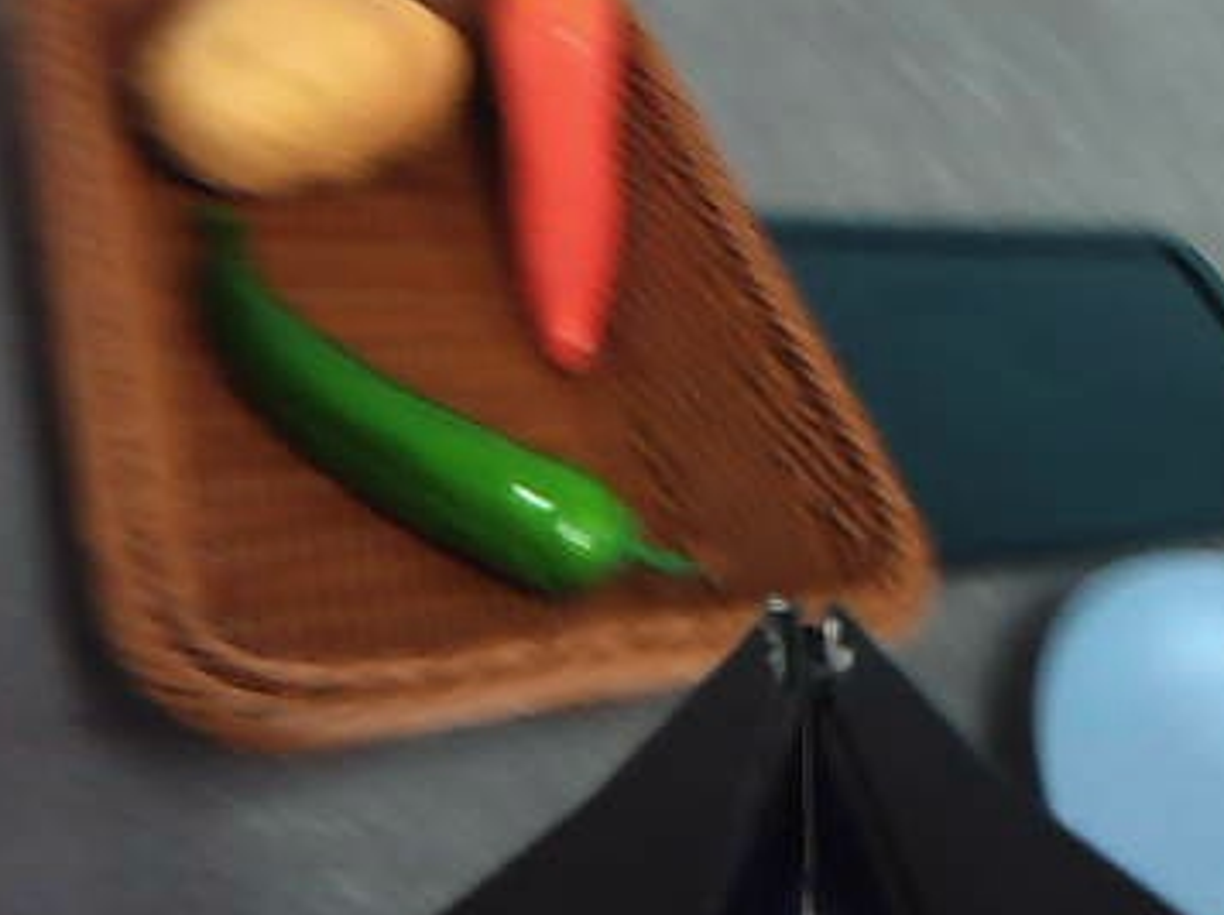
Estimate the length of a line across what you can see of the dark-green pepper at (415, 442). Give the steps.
Real size ≈ 13.2 cm
Edges: (203, 286), (604, 580)
Size in pixels = √((604 − 203)² + (580 − 286)²) = 497 px
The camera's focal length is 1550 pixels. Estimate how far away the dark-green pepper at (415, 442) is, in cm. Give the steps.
Distance = focal length × real size / size in pixels = 1550 × 13.2 / 497 = 41.2 cm
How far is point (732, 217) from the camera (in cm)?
46.9
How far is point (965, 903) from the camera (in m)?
0.083
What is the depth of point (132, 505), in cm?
31.1
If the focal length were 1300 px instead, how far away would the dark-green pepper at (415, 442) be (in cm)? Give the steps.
Distance = focal length × real size / size in pixels = 1300 × 13.2 / 497 = 34.5 cm
